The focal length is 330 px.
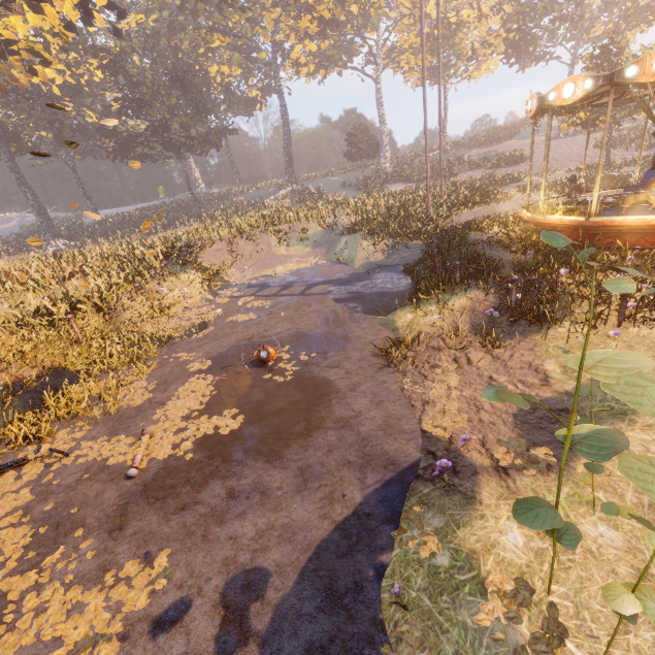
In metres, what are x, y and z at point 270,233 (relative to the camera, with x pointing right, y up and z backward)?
(-3.82, 6.31, -22.15)

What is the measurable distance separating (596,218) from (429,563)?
35.0 feet

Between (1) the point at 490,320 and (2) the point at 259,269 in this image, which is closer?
(1) the point at 490,320

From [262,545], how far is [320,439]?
1.87m

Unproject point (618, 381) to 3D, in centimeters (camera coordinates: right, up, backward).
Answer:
(188, -35, -213)

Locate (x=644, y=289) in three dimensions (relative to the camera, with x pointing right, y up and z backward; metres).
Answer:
(6.66, 0.81, -6.94)

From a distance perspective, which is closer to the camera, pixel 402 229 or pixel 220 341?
pixel 220 341

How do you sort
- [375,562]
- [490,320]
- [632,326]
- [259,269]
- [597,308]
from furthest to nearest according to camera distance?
[259,269], [490,320], [597,308], [632,326], [375,562]

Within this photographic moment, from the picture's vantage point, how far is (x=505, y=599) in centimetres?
314

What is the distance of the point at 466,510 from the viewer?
402cm

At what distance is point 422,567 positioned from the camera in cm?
352

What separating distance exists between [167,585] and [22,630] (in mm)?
1559

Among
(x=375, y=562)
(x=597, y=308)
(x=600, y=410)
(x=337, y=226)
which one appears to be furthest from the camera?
(x=337, y=226)

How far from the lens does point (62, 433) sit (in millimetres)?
7054

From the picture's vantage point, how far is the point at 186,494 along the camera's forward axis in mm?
5058

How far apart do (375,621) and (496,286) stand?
793 cm

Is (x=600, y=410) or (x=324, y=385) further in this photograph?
(x=324, y=385)

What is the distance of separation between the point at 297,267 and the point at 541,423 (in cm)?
1474

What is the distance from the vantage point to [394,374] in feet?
23.4

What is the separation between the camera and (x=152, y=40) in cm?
3518

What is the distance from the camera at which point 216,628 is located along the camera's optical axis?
134 inches

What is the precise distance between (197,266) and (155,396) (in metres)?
9.60

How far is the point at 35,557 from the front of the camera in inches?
177
